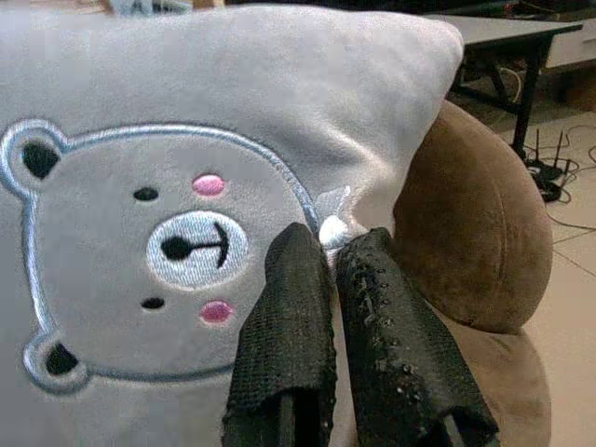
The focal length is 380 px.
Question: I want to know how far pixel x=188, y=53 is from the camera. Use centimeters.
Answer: Estimated at 11.6 centimeters.

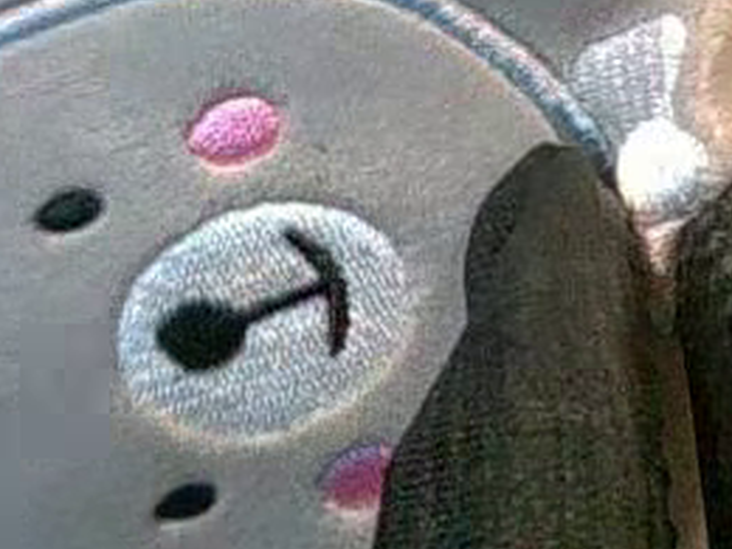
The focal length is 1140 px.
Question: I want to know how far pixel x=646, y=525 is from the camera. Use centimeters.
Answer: Estimated at 6.0 centimeters.

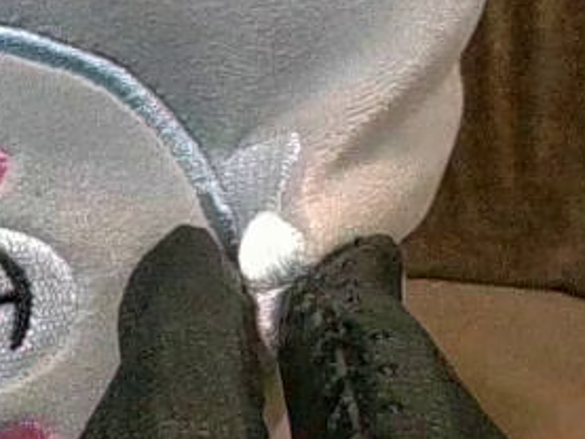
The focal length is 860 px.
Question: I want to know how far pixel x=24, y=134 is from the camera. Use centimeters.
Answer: Estimated at 10.2 centimeters.

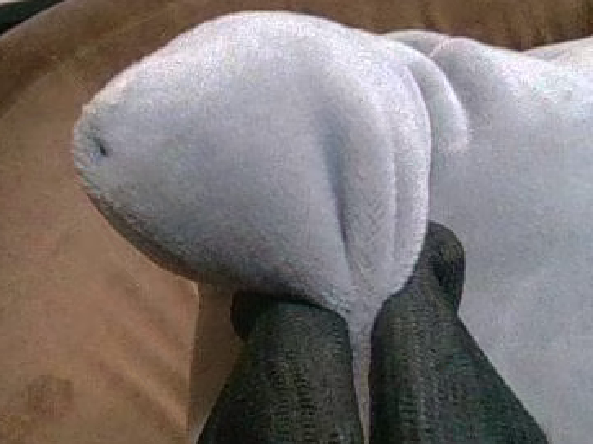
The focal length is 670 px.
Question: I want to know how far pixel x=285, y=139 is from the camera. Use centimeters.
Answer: Estimated at 7.9 centimeters.

